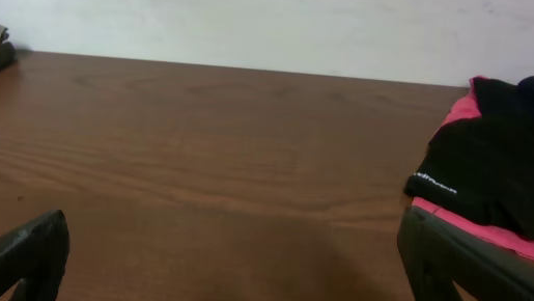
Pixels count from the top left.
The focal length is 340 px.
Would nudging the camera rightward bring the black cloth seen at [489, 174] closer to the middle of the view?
yes
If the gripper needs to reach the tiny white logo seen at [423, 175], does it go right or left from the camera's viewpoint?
right
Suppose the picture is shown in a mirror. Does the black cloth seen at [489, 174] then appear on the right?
no
